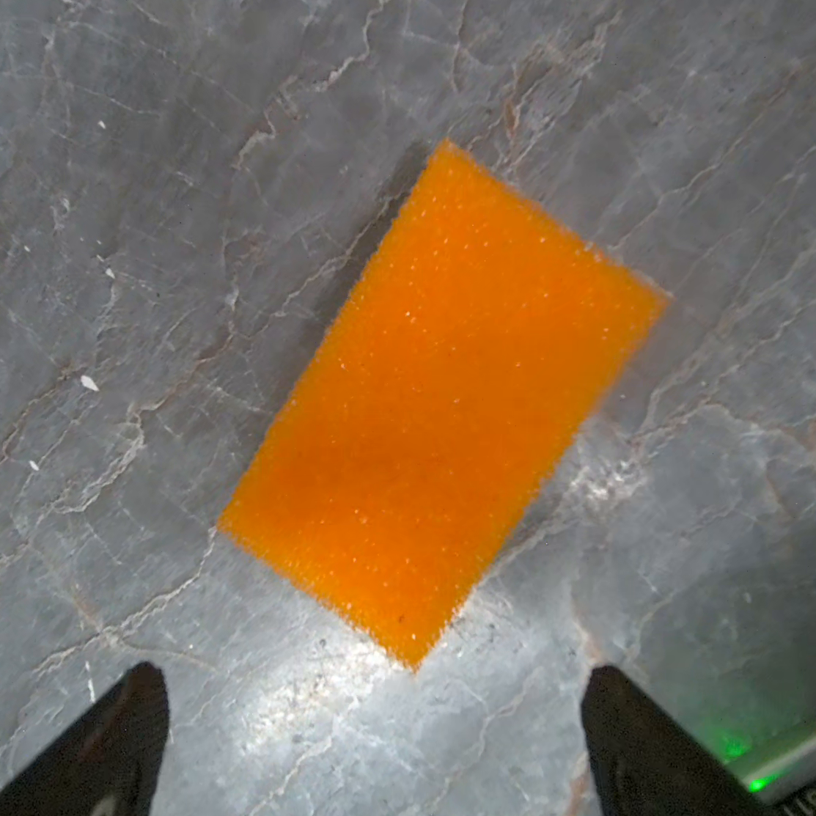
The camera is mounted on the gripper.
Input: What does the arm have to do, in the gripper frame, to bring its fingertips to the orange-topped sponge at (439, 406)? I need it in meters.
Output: You'd move 0.014m to the right, 0.030m up and 0.054m forward.
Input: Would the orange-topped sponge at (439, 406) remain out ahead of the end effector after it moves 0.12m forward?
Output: no
